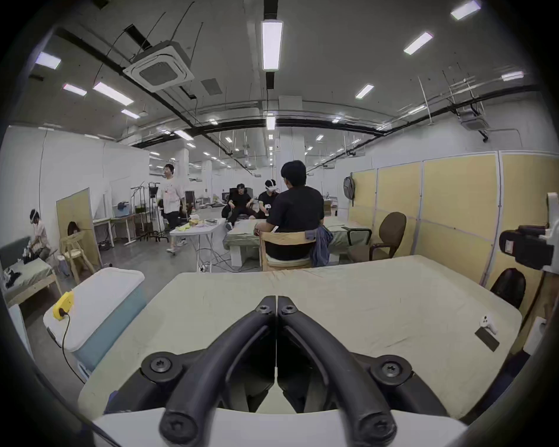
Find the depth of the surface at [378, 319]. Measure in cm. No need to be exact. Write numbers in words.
Fifty-six centimetres
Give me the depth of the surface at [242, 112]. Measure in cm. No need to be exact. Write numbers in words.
Five hundred thirty centimetres
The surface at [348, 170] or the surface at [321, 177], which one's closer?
The surface at [348, 170]
